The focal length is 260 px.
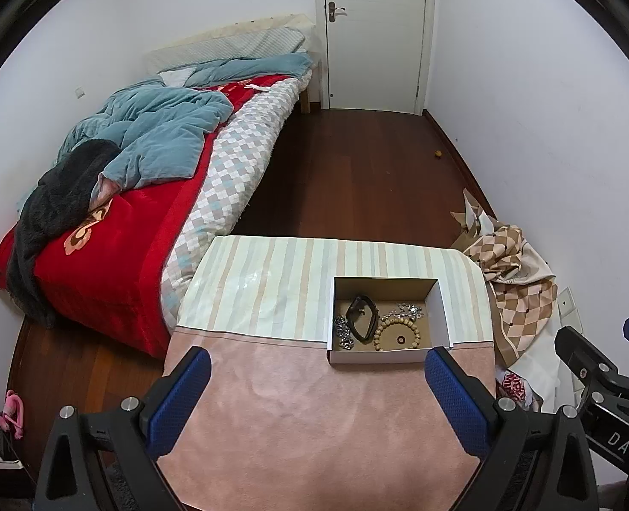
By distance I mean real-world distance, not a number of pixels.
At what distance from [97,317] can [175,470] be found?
49.2 cm

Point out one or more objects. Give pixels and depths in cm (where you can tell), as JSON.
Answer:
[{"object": "bed", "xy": [101, 247], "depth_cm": 48.7}, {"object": "table", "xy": [314, 431], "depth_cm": 31.5}, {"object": "white door", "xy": [374, 47]}]

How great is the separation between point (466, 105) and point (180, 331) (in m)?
1.797

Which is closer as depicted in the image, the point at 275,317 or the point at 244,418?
the point at 244,418

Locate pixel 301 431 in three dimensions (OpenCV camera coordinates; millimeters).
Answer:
(-20, 253, 315)

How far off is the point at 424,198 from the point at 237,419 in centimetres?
130.2

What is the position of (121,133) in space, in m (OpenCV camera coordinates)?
(-0.761, -0.497, 0.743)

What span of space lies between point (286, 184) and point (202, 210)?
2.761 feet

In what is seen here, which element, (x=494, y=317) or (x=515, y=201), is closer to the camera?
(x=494, y=317)

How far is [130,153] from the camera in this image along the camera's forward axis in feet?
2.089

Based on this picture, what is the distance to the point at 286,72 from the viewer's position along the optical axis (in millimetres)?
1346

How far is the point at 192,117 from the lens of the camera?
712mm

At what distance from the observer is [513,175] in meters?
0.895

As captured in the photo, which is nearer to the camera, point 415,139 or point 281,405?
point 281,405

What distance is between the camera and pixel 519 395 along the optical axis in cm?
50.1

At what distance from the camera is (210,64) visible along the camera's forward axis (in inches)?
61.56

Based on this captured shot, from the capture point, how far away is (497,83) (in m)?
0.844

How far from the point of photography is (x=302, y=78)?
4.586 feet
